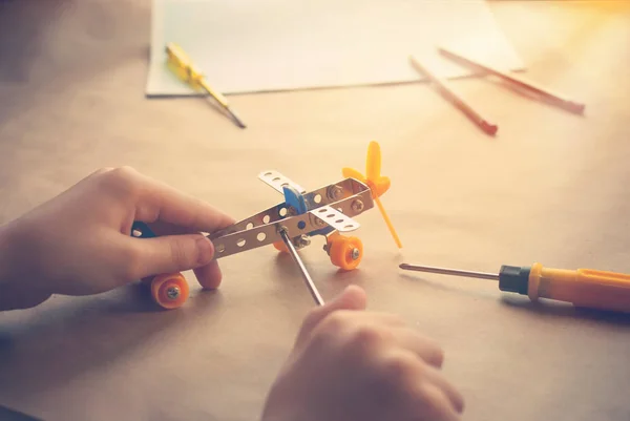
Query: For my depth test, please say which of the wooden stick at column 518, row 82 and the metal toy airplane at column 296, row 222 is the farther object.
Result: Of the two, the wooden stick at column 518, row 82 and the metal toy airplane at column 296, row 222, the farther is the wooden stick.
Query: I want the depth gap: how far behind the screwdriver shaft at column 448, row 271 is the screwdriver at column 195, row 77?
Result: The screwdriver at column 195, row 77 sits deeper in the scene than the screwdriver shaft at column 448, row 271, by 17.6 cm.
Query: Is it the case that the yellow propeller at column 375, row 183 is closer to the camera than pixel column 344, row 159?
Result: yes
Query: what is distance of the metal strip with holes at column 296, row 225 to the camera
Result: In camera coordinates, the metal strip with holes at column 296, row 225 has a depth of 49.1 cm.
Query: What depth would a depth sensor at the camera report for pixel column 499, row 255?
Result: The estimated depth of pixel column 499, row 255 from the camera is 51.1 cm.
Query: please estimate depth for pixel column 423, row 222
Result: The photo places pixel column 423, row 222 at a depth of 53.9 cm.
